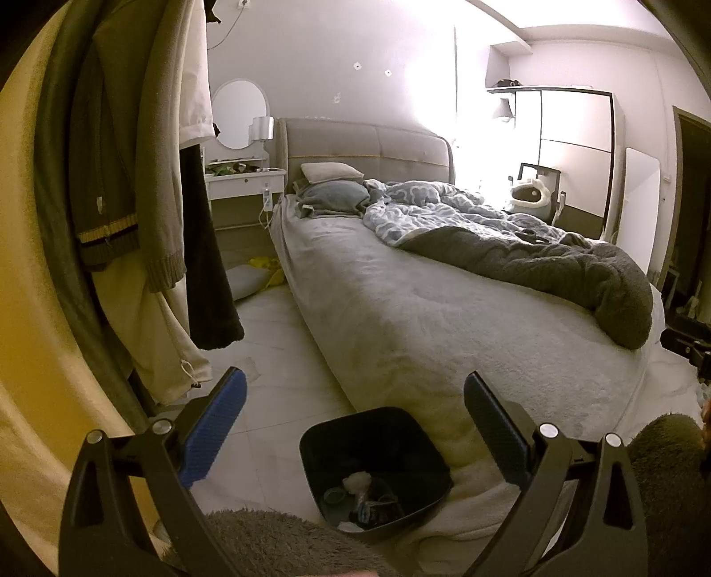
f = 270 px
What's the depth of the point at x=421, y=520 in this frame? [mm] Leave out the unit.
299
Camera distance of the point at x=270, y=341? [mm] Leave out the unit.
1104
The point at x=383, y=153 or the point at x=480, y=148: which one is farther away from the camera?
point at x=480, y=148
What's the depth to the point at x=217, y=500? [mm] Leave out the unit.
476
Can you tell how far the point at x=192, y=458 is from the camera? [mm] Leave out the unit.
62
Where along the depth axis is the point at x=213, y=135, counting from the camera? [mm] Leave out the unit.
432
